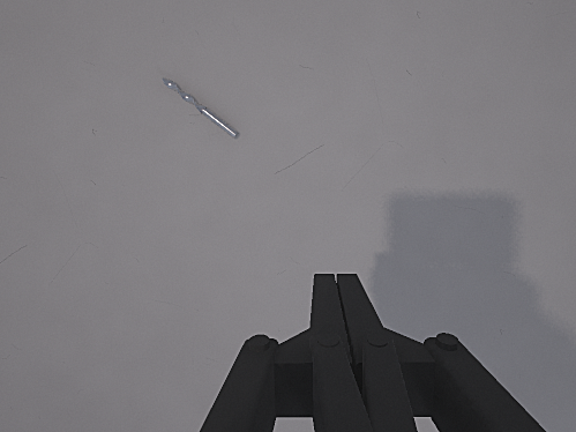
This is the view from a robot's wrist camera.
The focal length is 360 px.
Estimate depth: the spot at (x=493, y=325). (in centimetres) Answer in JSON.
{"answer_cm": 27.3}
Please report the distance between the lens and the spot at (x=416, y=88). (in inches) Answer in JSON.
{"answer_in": 9.4}
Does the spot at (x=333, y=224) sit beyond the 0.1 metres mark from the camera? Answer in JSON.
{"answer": true}
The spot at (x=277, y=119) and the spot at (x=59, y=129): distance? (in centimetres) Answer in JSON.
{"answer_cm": 15.6}
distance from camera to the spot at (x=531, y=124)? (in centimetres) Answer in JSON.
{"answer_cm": 23.9}
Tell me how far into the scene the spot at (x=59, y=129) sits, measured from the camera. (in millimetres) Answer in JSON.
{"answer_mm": 261}
